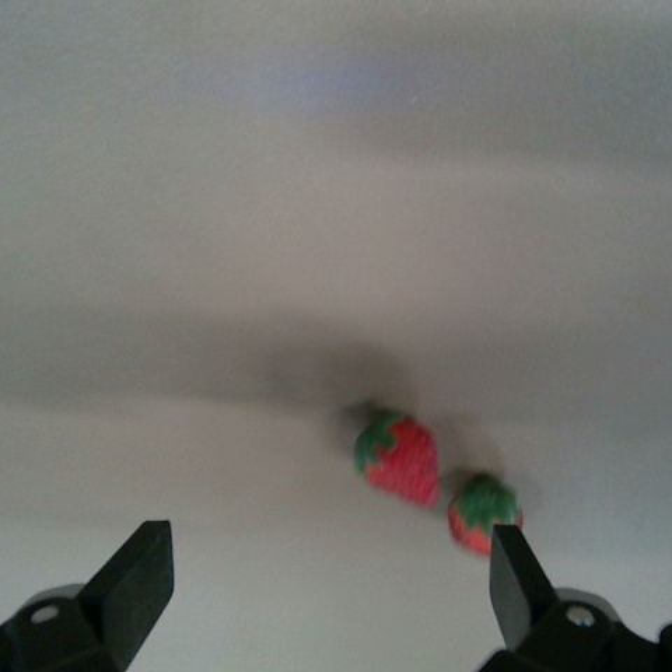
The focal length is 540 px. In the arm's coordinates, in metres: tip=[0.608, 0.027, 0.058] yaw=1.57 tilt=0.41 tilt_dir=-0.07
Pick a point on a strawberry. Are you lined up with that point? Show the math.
Strawberry: pixel (395, 451)
Going straight down, the gripper lands at: (349, 403)
Error right in the picture ≈ 0.018 m
Error up in the picture ≈ -0.005 m
Picture right, in the arm's axes = (cos(yaw), sin(yaw)) = (cos(1.57), sin(1.57)) = (0.001, 1.000)
Picture up, in the arm's axes = (-sin(yaw), cos(yaw)) = (-1.000, 0.001)
Move = error right * picture right + error up * picture up = 0.018 * (0.001, 1.000) + (-0.005) * (-1.000, 0.001) = (0.005, 0.018) m
Goal = tip + move = (0.608, 0.027) + (0.005, 0.018) = (0.613, 0.045) m
Distance to move = sqrt(0.005^2 + 0.018^2) = 0.019 m
Lined up (within 0.02 m)? 0.019 < 0.02, so yes
